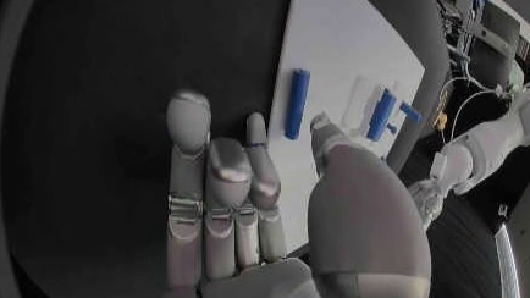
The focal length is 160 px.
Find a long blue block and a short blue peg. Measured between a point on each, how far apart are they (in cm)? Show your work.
Long blue block: pixel (382, 112), depth ≈ 19.5 cm
Short blue peg: pixel (296, 104), depth ≈ 13.1 cm
Gap across the image ≈ 12.3 cm
Depth gap = 19.5 - 13.1 = 6.4 cm
Total distance = √(gap across the image² + depth gap²) = √(12.3² + 6.4²) = 13.9 cm
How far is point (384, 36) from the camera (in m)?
0.161
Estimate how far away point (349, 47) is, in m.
0.145
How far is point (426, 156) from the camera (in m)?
2.094
